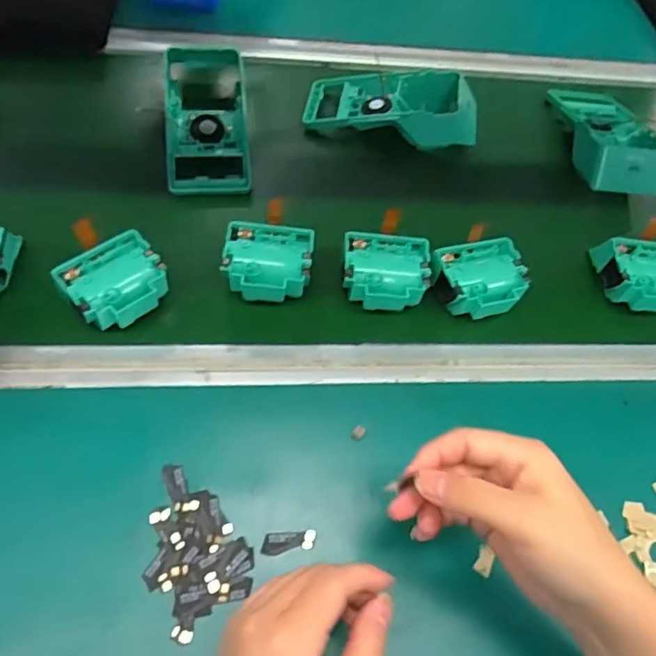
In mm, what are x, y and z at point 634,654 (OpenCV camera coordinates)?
(161, 171, 293)

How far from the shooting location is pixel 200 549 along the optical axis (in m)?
0.372

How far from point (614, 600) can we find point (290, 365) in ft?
0.882

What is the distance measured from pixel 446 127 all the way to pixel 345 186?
0.410 ft

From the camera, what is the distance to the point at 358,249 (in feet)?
1.622

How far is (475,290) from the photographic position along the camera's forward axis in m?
0.482

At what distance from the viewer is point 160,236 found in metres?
0.529

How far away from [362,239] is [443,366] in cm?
13.3

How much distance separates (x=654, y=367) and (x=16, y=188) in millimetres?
625

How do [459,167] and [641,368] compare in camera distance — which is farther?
[459,167]

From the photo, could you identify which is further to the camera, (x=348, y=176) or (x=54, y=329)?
(x=348, y=176)

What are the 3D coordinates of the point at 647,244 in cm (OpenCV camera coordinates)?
(30.3, -7.9, 52.7)

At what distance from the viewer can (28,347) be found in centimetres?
44.2

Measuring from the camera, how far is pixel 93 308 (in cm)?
42.9

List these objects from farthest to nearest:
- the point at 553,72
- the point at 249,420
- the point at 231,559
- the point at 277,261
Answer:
the point at 553,72, the point at 277,261, the point at 249,420, the point at 231,559

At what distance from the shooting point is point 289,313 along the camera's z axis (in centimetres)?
50.6

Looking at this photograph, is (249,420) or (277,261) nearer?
(249,420)

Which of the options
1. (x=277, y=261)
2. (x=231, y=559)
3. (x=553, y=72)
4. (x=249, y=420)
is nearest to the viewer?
(x=231, y=559)

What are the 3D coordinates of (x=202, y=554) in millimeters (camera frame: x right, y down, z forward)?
(-83, 151, 371)

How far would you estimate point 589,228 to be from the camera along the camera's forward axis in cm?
56.0

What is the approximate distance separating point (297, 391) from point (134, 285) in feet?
0.511

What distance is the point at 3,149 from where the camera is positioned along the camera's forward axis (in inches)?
22.62

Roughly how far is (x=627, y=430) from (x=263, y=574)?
33.1cm
